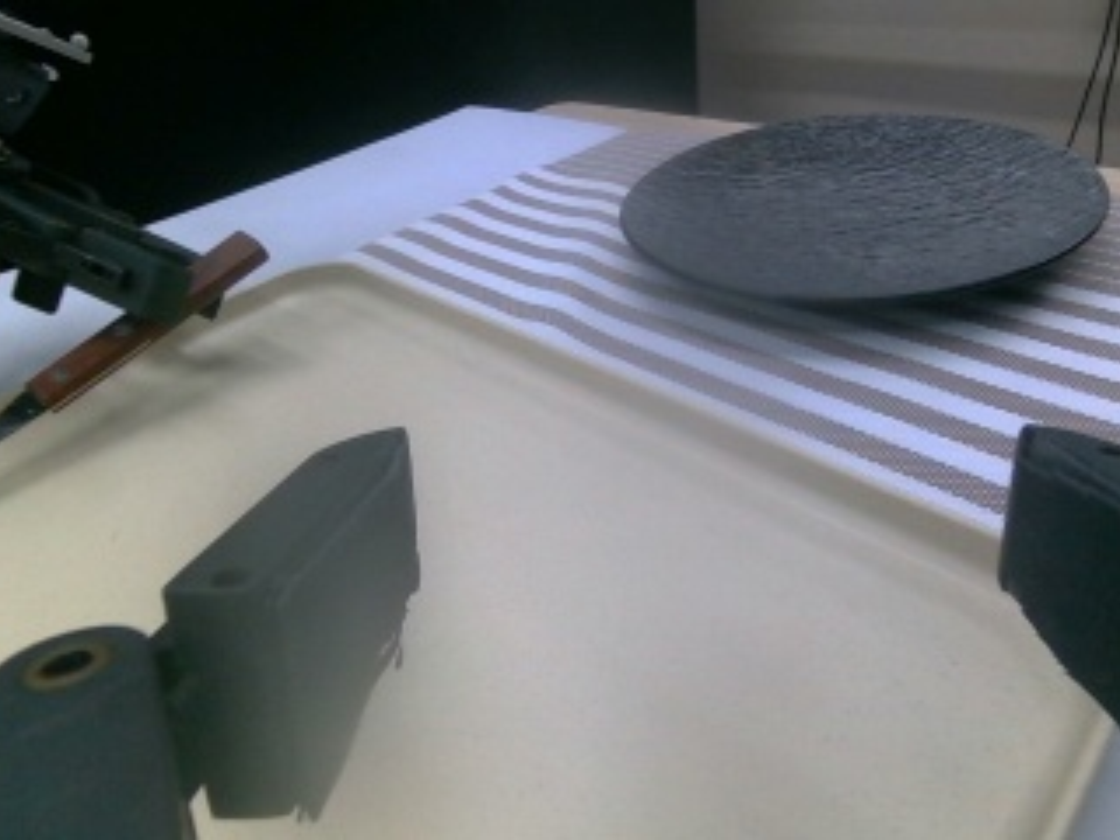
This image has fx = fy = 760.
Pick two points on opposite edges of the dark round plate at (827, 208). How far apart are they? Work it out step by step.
True span ≈ 19.9 cm
Opposite edges: (624, 210), (1104, 210)
Span in pixels = 1104 - 624 = 480 px
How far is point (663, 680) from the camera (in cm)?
17.5
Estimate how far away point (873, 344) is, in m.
0.28
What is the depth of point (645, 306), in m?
0.33
